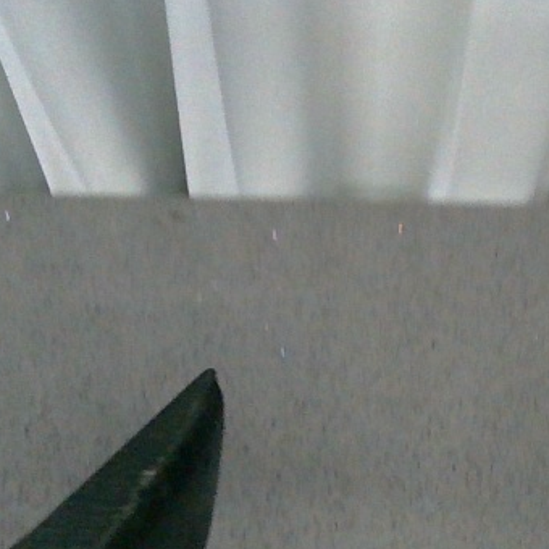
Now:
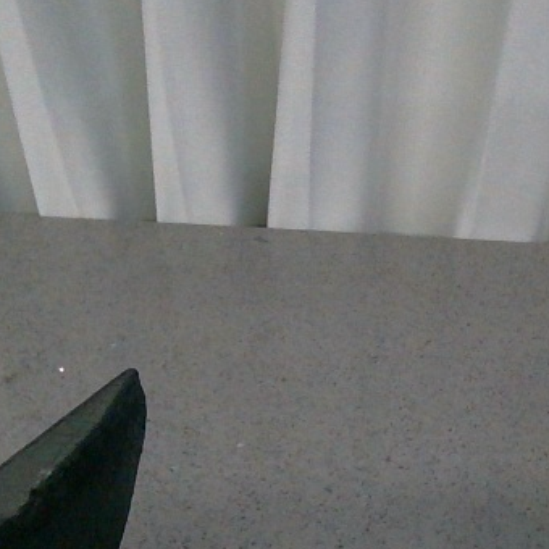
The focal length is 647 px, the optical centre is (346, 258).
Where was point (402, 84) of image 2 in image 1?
[343, 3]
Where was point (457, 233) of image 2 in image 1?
[431, 197]
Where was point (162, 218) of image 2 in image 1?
[55, 190]
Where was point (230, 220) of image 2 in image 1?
[141, 190]
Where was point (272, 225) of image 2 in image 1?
[193, 193]
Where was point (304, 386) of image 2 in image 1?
hidden
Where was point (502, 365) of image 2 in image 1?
[477, 415]
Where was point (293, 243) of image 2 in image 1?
[217, 218]
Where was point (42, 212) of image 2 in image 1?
out of view
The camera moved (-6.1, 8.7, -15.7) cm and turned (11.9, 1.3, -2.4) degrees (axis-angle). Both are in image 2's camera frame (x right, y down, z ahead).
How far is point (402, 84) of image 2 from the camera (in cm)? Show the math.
Match in image 1: (343, 3)
Lens distortion: small
Without the rotation = (343, 3) rotated by (-11.9, -1.3, 2.4) degrees = (336, 148)
Disparity in x = 336 − 402 = -66 px
Pixels from centre = 336 − 346 = -10 px
Depth = (focal length × move right − pixels from centre × move ahead) ÷ disparity = (647 × (-6.1) − (-10) × (-15.7)) ÷ (-66) = (-3946.7 − 157) ÷ (-66) = -4103.7 ÷ (-66) = 62.2 cm
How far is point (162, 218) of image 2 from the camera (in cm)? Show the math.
Match in image 1: (55, 190)
Lens distortion: small
Without the rotation = (55, 190) rotated by (-11.9, -1.3, 2.4) degrees = (38, 312)
Disparity in x = 38 − 162 = -124 px
Pixels from centre = 38 − 346 = -308 px
Depth = (focal length × move right − pixels from centre × move ahead) ÷ disparity = (647 × (-6.1) − (-308) × (-15.7)) ÷ (-124) = (-3946.7 − 4835.6) ÷ (-124) = -8782.3 ÷ (-124) = 70.8 cm
